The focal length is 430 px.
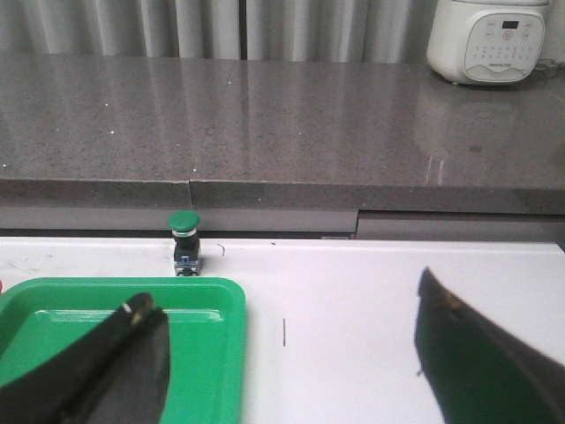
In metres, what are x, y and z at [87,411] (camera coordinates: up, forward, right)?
(-0.036, 0.076, -0.033)

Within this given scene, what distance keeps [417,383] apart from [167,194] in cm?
37.0

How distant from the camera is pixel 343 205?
588 mm

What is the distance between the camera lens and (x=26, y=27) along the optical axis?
1.09m

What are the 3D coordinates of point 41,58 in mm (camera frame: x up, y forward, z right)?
(338, 1037, -565)

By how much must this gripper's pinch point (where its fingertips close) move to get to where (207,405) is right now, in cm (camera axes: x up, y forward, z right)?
(-15.4, 28.3, -7.0)

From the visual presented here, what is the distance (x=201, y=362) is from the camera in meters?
0.44

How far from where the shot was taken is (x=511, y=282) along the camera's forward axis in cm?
55.3

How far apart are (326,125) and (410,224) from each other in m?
0.23

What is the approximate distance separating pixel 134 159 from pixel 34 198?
0.14m

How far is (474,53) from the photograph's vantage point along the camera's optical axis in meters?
0.91

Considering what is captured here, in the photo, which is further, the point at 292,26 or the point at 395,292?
the point at 292,26

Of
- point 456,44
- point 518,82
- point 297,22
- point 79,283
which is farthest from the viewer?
point 297,22

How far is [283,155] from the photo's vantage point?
0.64m

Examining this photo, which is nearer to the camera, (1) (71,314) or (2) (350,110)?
(1) (71,314)

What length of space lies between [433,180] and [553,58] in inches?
31.92

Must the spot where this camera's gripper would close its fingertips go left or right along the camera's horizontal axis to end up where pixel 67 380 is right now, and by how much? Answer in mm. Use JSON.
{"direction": "left", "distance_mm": 39}

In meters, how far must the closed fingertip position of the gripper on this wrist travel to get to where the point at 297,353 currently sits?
0.36

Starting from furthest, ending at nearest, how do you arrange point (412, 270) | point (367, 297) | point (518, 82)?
1. point (518, 82)
2. point (412, 270)
3. point (367, 297)

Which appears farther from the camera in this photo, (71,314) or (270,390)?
(71,314)

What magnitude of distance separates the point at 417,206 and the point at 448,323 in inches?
20.35

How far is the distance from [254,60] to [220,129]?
18.34 inches

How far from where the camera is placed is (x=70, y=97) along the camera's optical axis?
0.82 m

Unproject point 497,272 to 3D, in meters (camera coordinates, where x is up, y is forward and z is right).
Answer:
(-0.092, 0.569, 0.283)

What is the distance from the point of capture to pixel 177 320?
0.48 meters

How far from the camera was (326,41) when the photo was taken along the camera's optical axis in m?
1.17

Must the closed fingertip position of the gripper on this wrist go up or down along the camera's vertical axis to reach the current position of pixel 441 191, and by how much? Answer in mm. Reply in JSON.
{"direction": "up", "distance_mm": 46}
